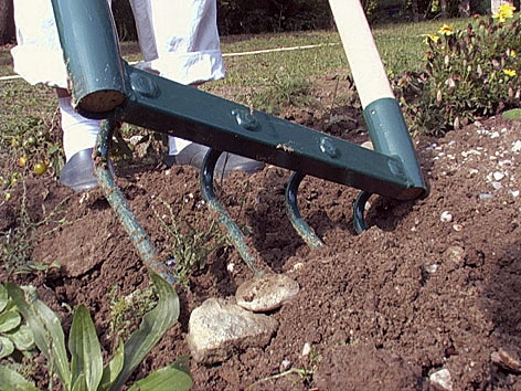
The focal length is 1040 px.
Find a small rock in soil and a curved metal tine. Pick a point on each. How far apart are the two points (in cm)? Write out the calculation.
Small rock in soil: at (225, 330), depth ≈ 94.3 cm
Curved metal tine: at (123, 204), depth ≈ 101.4 cm
Difference in the image plane ≈ 15.3 cm
Depth difference = 101.4 − 94.3 = 7.1 cm
Distance = √(difference in the image plane² + depth difference²) = √(15.3² + 7.1²) = 16.9 cm
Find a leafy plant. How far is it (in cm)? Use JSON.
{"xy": [189, 238], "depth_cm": 111.9}
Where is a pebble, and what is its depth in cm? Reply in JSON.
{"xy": [266, 292], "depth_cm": 99.0}
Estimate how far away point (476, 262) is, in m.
1.091
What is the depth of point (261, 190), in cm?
130.6
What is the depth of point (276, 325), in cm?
96.7
